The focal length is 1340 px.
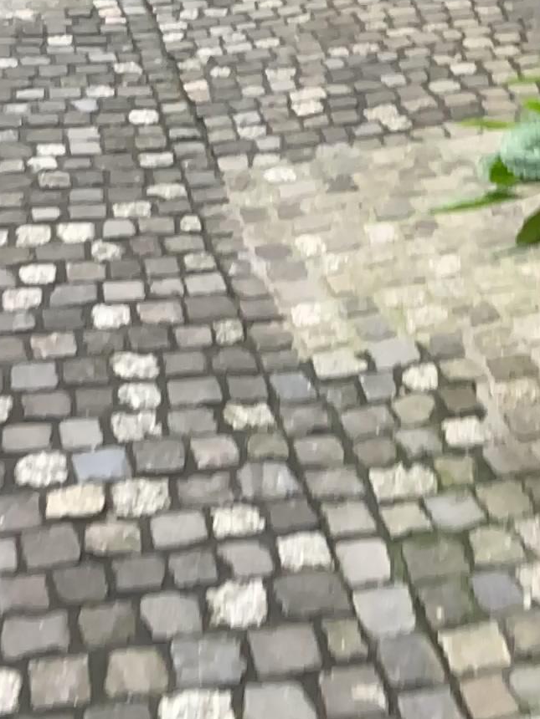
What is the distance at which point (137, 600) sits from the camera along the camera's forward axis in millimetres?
2149

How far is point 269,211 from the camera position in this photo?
3.32 meters

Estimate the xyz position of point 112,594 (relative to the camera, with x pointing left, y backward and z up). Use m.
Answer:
(0.25, -2.16, -0.36)

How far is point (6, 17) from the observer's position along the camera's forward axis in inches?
176

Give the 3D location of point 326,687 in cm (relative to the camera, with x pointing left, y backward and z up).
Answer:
(-8, -199, -47)

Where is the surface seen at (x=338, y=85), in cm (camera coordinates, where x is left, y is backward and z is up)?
(-21, -398, 82)

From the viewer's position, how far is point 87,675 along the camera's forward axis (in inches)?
78.9

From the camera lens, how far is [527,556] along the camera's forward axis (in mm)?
2214

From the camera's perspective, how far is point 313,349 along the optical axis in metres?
2.78

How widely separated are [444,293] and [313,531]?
85 cm

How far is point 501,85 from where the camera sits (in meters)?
3.94

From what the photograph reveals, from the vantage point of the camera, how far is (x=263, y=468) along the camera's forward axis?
245cm

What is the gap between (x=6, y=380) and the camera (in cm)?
267
